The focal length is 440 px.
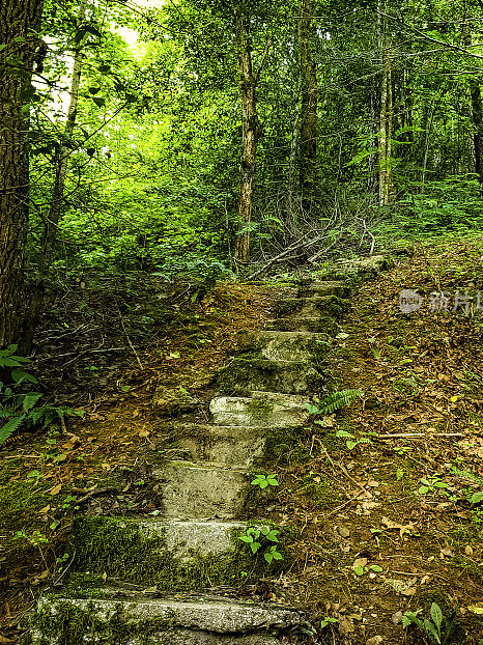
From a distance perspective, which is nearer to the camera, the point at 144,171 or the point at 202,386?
the point at 202,386

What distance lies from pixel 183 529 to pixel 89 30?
3.22 m

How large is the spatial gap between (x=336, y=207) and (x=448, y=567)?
7405 mm

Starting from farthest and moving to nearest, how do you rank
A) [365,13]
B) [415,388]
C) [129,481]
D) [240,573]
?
[365,13], [415,388], [129,481], [240,573]

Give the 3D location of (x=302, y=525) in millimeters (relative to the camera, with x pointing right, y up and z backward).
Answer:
(409, -1341, -2968)

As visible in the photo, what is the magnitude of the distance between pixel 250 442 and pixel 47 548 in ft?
5.09

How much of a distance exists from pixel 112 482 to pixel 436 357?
10.7 ft

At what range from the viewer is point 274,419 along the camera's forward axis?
152 inches

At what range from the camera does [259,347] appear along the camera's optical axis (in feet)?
16.3

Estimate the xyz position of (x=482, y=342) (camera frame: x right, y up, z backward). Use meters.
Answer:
(2.53, -0.21, -4.47)

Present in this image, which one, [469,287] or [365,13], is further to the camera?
[365,13]

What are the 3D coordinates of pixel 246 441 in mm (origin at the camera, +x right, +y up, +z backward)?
(46, -967, -3660)

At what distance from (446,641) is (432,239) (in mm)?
7216

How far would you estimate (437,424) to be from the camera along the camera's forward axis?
146 inches

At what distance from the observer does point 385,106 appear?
1050cm

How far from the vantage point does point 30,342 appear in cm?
407

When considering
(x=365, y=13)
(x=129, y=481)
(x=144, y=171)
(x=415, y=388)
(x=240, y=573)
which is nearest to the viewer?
(x=240, y=573)

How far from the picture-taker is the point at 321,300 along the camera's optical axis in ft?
18.7

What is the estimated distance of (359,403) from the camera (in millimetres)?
4045

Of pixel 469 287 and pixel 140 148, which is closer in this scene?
pixel 469 287

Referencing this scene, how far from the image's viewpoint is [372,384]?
4.26 m

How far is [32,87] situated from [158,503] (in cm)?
291

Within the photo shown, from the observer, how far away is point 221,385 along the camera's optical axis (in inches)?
177
